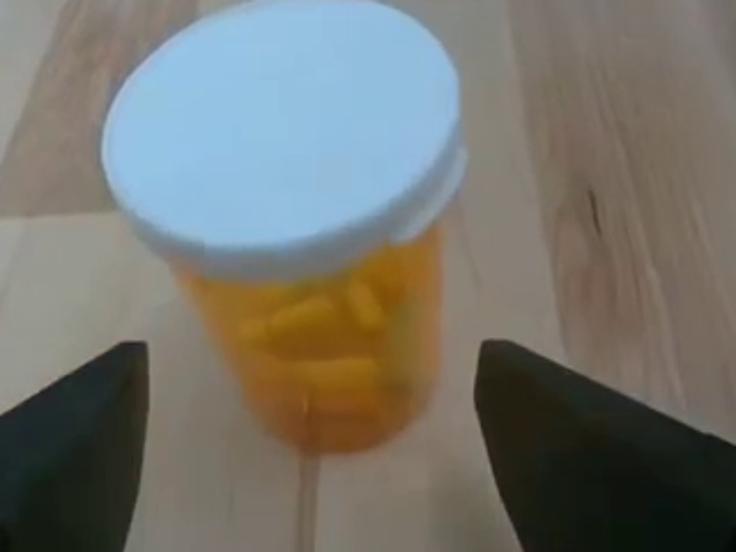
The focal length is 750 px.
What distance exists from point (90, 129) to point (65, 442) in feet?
0.459

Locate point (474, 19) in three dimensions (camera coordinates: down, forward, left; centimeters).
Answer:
(-6.7, 20.0, -2.7)

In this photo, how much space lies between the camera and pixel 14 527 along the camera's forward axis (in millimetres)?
57

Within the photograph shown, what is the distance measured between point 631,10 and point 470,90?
4.7cm

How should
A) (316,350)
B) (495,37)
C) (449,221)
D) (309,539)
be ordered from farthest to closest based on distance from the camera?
(495,37) → (449,221) → (309,539) → (316,350)

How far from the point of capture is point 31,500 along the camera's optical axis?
0.198ft

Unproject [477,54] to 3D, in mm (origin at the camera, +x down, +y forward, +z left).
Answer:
(-56, 192, -27)

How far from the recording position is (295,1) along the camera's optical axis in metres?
0.103

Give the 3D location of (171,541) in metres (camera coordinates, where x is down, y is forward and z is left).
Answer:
(0.046, 0.128, 0.034)

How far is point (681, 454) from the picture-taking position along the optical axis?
0.077 m

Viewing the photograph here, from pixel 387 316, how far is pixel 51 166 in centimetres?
12.0

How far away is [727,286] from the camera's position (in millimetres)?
149

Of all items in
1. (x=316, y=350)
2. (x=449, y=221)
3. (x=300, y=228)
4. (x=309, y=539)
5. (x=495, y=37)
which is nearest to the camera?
(x=300, y=228)

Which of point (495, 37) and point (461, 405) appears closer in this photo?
point (461, 405)

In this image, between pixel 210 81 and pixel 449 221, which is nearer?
pixel 210 81

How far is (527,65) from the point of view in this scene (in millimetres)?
188

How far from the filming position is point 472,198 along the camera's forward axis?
6.53 inches

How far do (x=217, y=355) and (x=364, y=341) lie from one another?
0.051 m

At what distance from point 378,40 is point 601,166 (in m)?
0.086

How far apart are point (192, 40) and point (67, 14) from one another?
14.9 centimetres

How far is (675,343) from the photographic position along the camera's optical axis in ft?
0.470

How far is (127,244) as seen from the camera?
0.166 metres

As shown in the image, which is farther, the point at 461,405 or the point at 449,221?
the point at 449,221
